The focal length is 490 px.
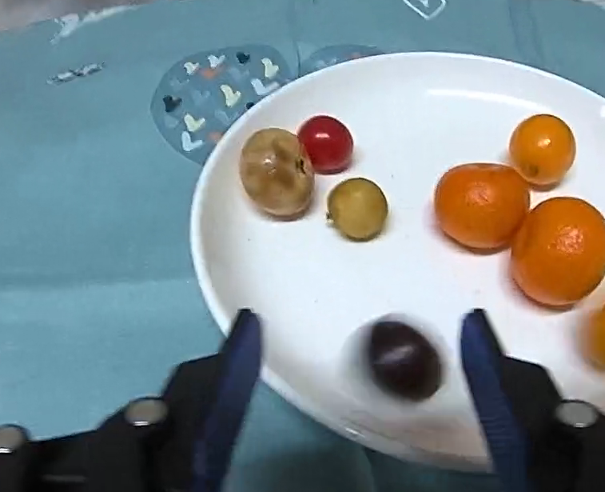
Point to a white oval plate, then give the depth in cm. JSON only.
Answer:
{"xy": [439, 102], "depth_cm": 28.5}

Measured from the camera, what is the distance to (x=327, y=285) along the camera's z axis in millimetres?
216

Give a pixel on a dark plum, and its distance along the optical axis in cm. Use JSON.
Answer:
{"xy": [403, 358], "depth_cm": 16.2}

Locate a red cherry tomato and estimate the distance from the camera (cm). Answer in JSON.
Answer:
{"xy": [326, 143], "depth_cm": 24.9}

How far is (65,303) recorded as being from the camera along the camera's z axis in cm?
21.8

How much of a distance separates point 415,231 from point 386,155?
0.187ft

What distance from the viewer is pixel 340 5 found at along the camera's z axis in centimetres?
40.9

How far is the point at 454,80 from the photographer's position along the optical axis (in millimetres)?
288

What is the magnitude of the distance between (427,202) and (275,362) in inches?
4.88

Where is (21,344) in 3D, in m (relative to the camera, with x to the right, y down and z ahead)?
(-0.134, 0.049, 0.203)

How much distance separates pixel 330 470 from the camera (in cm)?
16.4

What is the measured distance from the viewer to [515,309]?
199mm

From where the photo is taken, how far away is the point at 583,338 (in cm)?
18.4

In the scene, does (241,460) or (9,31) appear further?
(9,31)

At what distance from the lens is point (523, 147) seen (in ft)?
0.755

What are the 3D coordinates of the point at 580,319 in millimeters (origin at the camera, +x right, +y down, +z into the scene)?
(120, 35, 190)

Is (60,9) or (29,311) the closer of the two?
(29,311)

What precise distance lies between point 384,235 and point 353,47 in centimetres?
18.9

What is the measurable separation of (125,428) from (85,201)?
0.217m
